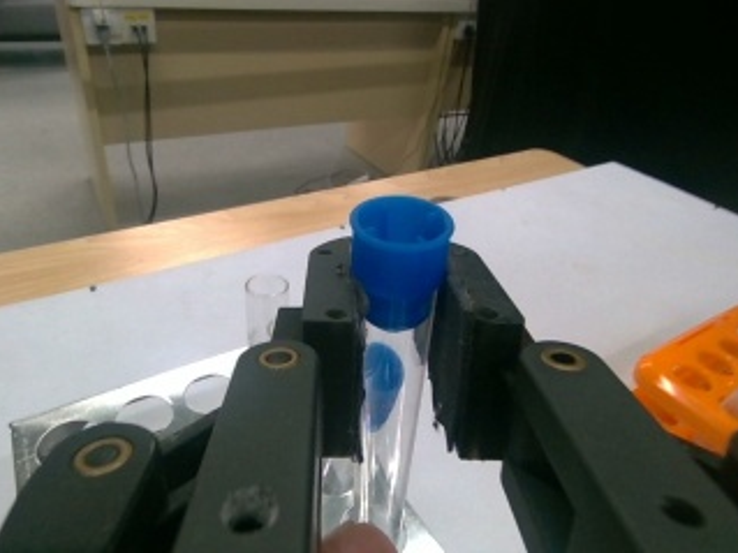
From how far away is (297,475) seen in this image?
5.1 centimetres

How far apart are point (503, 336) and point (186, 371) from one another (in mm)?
138

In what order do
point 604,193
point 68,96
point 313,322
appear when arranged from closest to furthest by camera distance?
point 313,322
point 604,193
point 68,96

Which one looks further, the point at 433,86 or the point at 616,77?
the point at 433,86

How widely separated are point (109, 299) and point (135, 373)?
74 mm

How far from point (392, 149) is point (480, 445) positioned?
2.067 metres

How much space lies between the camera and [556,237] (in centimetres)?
45.8

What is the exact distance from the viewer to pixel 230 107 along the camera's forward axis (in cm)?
150.0

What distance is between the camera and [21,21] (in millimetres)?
3044

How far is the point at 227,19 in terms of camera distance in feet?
4.451

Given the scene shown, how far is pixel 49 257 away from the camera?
379 millimetres

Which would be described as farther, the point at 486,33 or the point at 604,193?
the point at 486,33

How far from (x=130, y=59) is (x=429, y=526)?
55.77 inches

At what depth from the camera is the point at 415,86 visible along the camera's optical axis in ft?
5.902

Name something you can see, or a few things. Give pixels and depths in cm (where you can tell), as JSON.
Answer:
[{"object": "metal rack", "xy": [135, 408], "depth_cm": 16.6}, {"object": "blue cap", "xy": [403, 246]}]

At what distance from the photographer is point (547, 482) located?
0.074 metres

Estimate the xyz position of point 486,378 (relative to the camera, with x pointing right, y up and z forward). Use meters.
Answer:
(0.019, -0.016, 0.081)

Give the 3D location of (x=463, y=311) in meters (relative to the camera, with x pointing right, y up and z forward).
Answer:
(0.015, -0.006, 0.082)
